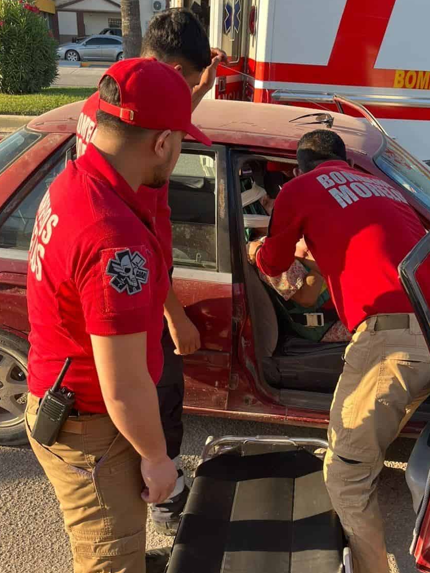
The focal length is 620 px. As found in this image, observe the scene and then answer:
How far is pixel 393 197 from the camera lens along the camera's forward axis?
7.55ft

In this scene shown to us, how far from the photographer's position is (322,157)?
245cm

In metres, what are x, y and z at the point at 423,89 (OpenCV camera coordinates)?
(1.77, -1.68, 5.30)

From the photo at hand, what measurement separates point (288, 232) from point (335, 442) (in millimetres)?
775

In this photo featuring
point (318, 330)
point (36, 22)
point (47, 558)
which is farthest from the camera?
point (36, 22)

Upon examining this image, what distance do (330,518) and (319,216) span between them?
1.13m

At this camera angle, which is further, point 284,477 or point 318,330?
point 318,330

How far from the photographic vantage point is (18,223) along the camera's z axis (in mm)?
2808

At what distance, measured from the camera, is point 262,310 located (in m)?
2.91

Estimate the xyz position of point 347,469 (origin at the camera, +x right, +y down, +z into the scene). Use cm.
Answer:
(46, 64, 213)

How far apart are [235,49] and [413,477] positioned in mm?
4725

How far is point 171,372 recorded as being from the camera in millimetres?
2404

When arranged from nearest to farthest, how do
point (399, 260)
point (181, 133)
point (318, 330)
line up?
point (181, 133) < point (399, 260) < point (318, 330)

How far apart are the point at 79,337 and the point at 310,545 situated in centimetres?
125

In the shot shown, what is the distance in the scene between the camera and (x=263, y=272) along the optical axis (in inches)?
101

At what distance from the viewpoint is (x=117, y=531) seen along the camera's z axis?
65.6 inches

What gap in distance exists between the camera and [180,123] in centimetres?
151

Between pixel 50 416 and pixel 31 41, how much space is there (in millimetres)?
14033

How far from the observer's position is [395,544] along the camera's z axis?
8.49 feet

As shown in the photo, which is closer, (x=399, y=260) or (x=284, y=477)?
(x=399, y=260)

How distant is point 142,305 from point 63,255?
219 millimetres

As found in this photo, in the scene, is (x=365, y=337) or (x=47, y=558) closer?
(x=365, y=337)

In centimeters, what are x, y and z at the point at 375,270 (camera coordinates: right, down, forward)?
(55, -6, 210)
